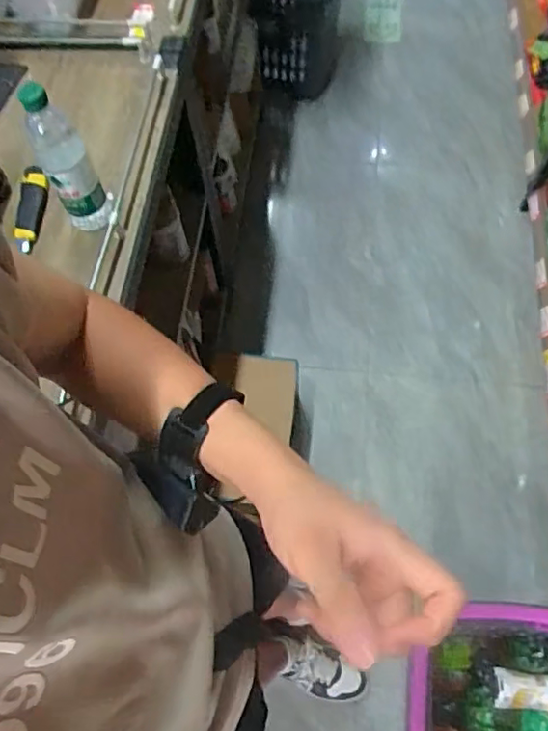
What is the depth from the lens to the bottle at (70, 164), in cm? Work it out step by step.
Edge pixels: (25, 80), (100, 230)
Real size across the view ≈ 21.9 cm
Apparent size = √((100 - 25)² + (230 - 80)²) = 168 px
Focal length ≈ 570 px
Depth = focal length · real size / apparent size = 570 · 21.9 / 168 = 74.3 cm
